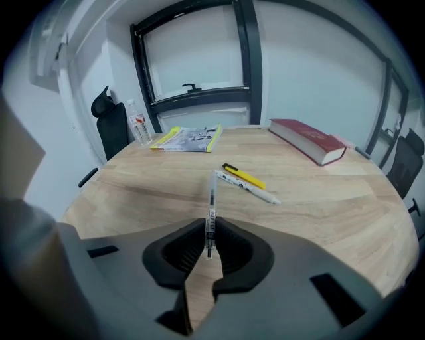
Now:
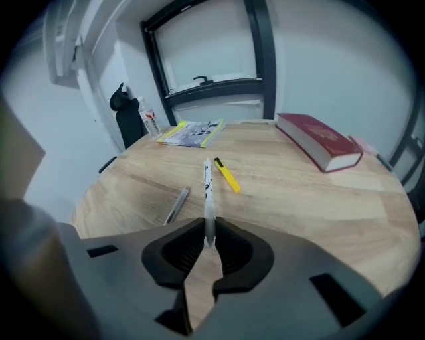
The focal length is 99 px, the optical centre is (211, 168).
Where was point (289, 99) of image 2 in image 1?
[274, 106]
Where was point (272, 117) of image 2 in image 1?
[259, 123]
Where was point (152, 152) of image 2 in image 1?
[146, 160]
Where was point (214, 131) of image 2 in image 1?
[215, 136]
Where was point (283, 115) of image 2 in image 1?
[276, 121]
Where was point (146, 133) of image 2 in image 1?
[132, 140]
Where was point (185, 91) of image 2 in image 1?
[172, 98]
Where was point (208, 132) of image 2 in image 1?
[209, 137]
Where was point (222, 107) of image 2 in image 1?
[210, 114]
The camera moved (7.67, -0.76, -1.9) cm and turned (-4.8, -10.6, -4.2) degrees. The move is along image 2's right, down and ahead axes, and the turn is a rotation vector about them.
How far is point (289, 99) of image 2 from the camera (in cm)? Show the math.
Match in image 1: (274, 106)
Lens distortion: too large to triangulate
Depth by eye ≈ 51.8 cm
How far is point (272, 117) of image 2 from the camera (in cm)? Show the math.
Match in image 1: (259, 123)
Lens distortion: too large to triangulate
Depth by eye ≈ 59.9 cm
